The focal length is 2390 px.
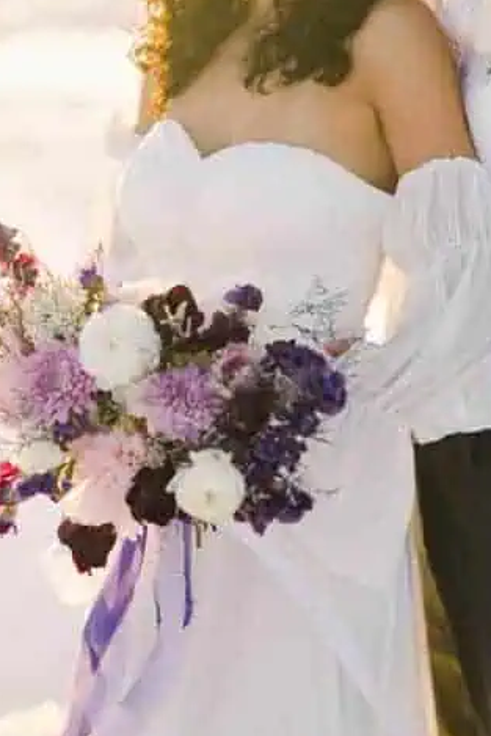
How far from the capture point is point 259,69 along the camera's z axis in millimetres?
2792

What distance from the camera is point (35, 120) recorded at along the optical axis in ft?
27.0

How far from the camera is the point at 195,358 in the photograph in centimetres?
245

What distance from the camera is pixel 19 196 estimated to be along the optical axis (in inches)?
294

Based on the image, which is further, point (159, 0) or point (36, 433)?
point (159, 0)

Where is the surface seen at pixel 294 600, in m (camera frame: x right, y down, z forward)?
(0.06, 0.26, 2.70)

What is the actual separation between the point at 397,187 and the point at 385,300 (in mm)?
162

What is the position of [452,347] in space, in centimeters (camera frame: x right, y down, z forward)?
(22, -2, 253)

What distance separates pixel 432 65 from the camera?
2.67 meters

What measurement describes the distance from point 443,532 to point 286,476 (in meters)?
0.32

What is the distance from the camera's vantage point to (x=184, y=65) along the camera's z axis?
2.94 m

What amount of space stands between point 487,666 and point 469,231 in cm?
49

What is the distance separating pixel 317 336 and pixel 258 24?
487mm

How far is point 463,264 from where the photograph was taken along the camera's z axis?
2.53 m

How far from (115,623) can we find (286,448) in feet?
1.40

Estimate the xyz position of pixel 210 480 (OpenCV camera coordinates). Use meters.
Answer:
(-0.03, 0.11, 2.40)

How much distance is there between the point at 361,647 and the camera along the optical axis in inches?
106

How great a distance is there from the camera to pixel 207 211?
2733mm

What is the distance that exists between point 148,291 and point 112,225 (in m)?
0.32
